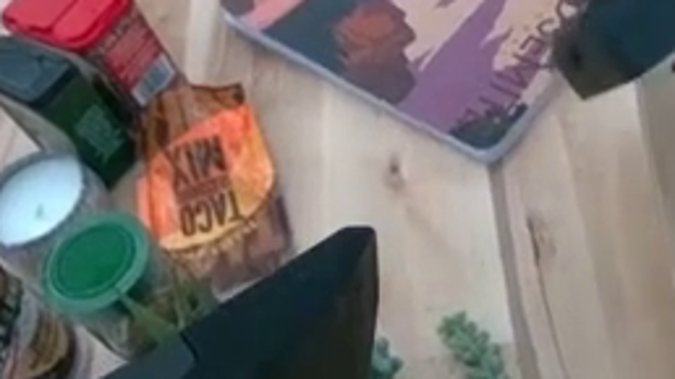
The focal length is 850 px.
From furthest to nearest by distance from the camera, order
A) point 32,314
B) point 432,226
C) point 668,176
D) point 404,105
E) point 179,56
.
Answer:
point 179,56, point 404,105, point 432,226, point 32,314, point 668,176

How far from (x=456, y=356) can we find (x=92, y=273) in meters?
0.16

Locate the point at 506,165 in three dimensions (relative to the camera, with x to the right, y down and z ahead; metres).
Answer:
(0.092, -0.013, 0.449)

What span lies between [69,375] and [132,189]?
11.2 centimetres

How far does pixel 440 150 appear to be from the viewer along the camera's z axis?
0.47m

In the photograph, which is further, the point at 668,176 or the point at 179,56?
the point at 179,56

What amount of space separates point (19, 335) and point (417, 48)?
0.25 m

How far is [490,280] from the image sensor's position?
0.42 m

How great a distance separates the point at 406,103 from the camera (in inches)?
18.99

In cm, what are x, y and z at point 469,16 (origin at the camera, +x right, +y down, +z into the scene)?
(8.1, -10.5, 50.4)

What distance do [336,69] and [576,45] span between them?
31.7 cm

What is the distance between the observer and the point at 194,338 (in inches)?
3.11

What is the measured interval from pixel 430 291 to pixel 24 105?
0.729 feet

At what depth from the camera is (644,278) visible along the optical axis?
395mm

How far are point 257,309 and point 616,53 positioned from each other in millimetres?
130

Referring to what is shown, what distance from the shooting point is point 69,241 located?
36.8cm

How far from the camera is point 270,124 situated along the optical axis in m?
0.51

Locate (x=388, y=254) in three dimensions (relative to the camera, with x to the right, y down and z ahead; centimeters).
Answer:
(2.8, 3.3, 44.2)

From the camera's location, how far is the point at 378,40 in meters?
0.51

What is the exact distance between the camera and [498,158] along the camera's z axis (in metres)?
0.45

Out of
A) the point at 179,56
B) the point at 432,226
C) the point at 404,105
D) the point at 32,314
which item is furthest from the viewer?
the point at 179,56

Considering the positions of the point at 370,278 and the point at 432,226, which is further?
the point at 432,226
